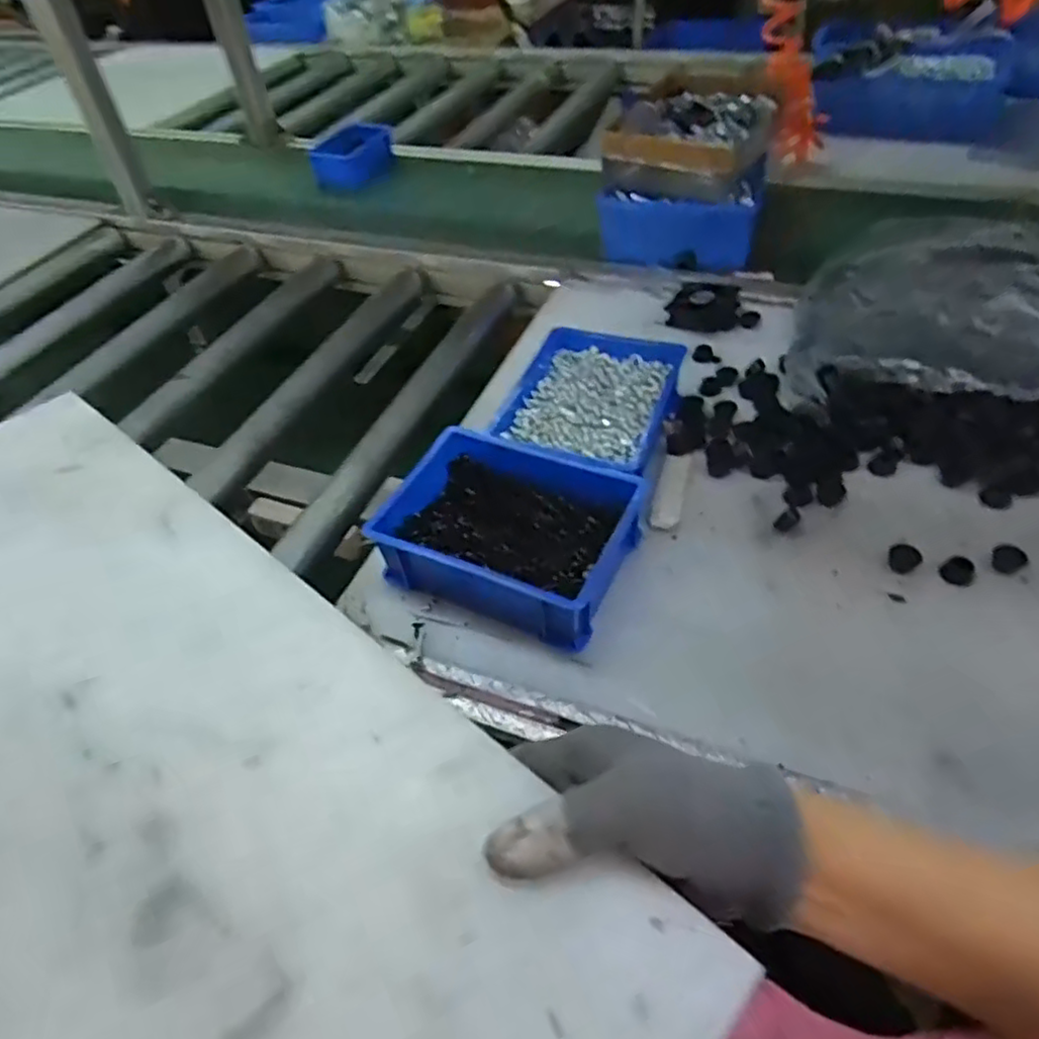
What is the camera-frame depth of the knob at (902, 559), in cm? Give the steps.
Edges: (886, 559), (922, 559)
Physical span parallel to the image plane ~ 2.9 cm
Span in pixels = 922 - 886 = 36 px
Focal length ~ 710 px
Distance from the camera = focal length * physical span / span in pixels = 710 * 2.9 / 36 = 57.2 cm
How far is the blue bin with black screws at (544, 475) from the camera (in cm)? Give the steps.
Edges: (399, 486), (618, 570)
Physical span parallel to the image plane ~ 19.8 cm
Span in pixels = sqrt((618 - 399)**2 + (570 - 486)**2) = 235 px
Distance from the camera = focal length * physical span / span in pixels = 710 * 19.8 / 235 = 59.8 cm
